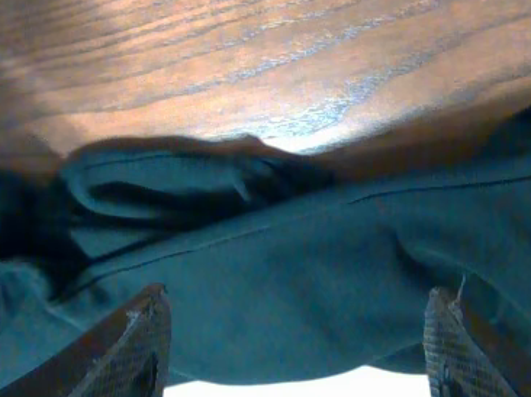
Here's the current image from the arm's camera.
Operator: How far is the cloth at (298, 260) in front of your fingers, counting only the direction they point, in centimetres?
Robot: Counting only the direction the gripper points, the cloth at (298, 260) is ahead of the jaw tips by 12.8 centimetres.
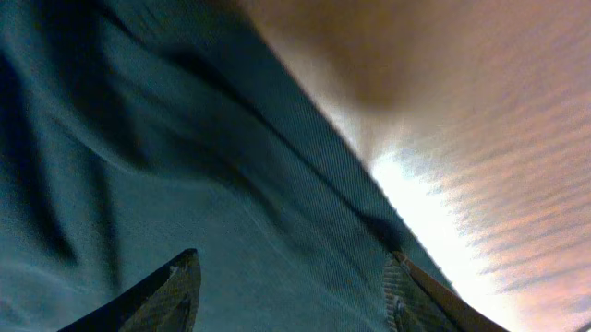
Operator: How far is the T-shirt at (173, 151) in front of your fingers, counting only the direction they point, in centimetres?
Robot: Counting only the direction the gripper points, the T-shirt at (173, 151) is ahead of the jaw tips by 4.0 centimetres.
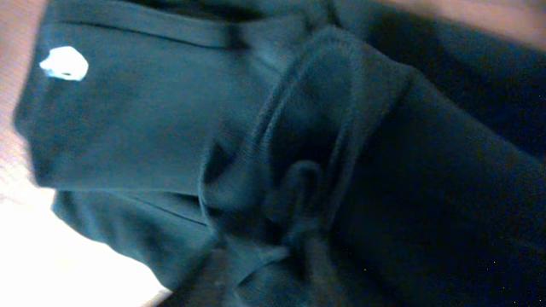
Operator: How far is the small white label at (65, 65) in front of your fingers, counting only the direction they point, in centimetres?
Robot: Counting only the direction the gripper points, the small white label at (65, 65) is ahead of the jaw tips by 7.0 centimetres.
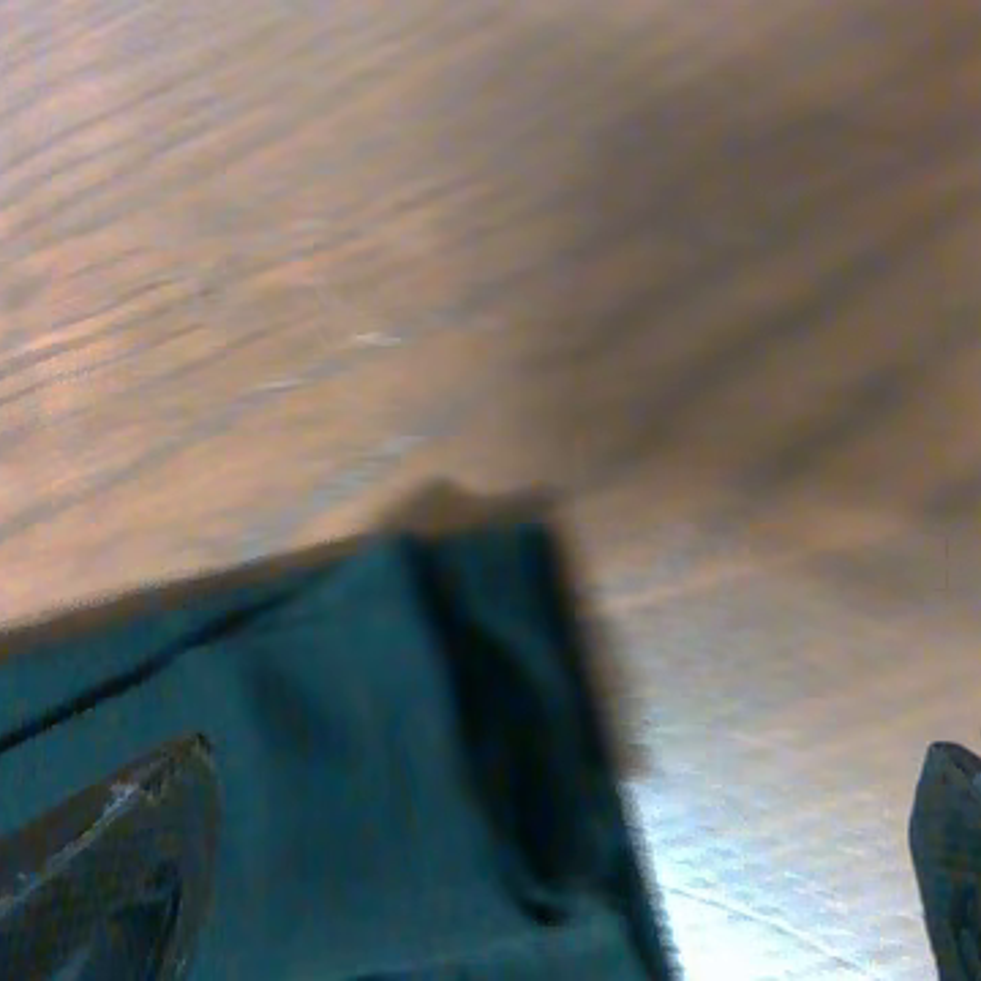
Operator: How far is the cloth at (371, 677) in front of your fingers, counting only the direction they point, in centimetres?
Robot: Counting only the direction the gripper points, the cloth at (371, 677) is ahead of the jaw tips by 7.1 centimetres.
